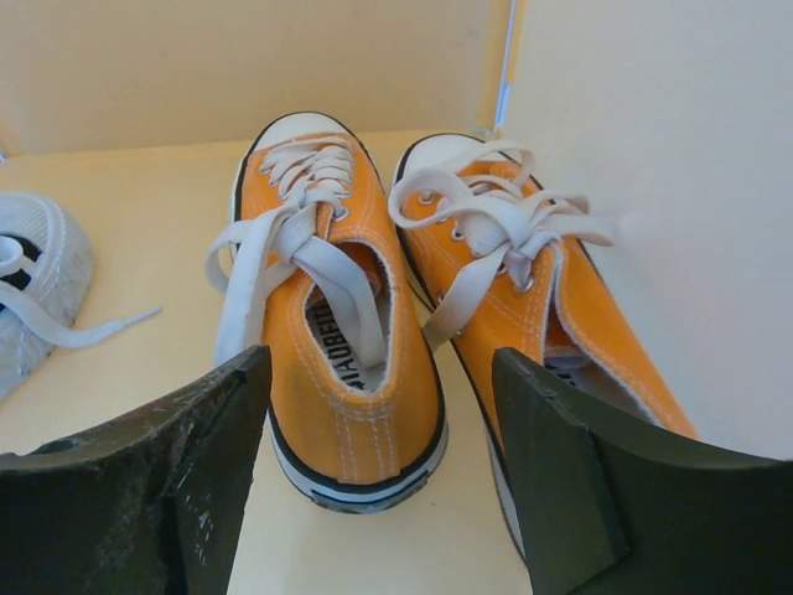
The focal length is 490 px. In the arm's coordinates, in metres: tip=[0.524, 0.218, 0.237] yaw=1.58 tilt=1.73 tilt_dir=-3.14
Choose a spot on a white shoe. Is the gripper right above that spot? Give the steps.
White shoe: at (45, 248)
Spot straight below the gripper: (390, 455)
Gap right in the image ≈ -0.161 m
Gap up in the image ≈ 0.087 m
Image right, in the arm's axes = (cos(yaw), sin(yaw)) = (cos(1.58), sin(1.58)) = (-0.009, 1.000)
Image up, in the arm's axes = (-sin(yaw), cos(yaw)) = (-1.000, -0.009)
Move = gap right * image right + gap up * image up = -0.161 * (-0.009, 1.000) + 0.087 * (-1.000, -0.009) = (-0.086, -0.162) m
Goal = tip + move = (0.524, 0.218) + (-0.086, -0.162) = (0.438, 0.056) m
Length of the move = sqrt((-0.086)^2 + (-0.162)^2) = 0.183 m
Lined up (within 0.02 m)? 0.183 >= 0.02, so no
